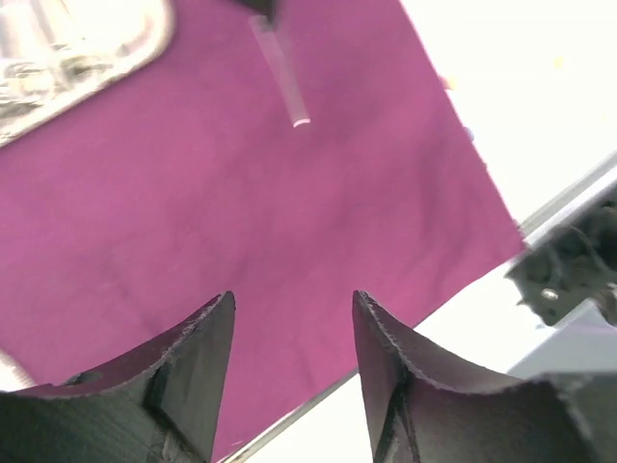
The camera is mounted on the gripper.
**Question:** What's the z-distance of the spot at <397, 356> from the camera? No need to be exact.
**Answer:** 8 centimeters

**Question:** What's the z-distance of the spot at <505, 90> from the camera? No need to be exact.
**Answer:** 32 centimeters

**Question:** What's the z-distance of the spot at <433, 123> from the camera? No need to be exact.
**Answer:** 31 centimeters

**Question:** What's the z-distance of the spot at <202, 231> from the camera? No need to be exact.
**Answer:** 29 centimeters

**Question:** What's the z-distance of the spot at <173, 445> from the camera? No need to be exact.
**Answer:** 8 centimeters

**Question:** What's the z-distance of the spot at <474, 117> from the camera? No need to be exact.
**Answer:** 32 centimeters

**Question:** What's the depth of the spot at <446, 326> in this frame? No need to be exact.
**Answer:** 33 centimeters

**Question:** how far is it the spot at <446, 326> to the spot at <474, 117>
No need to be exact.
**Answer:** 18 centimeters

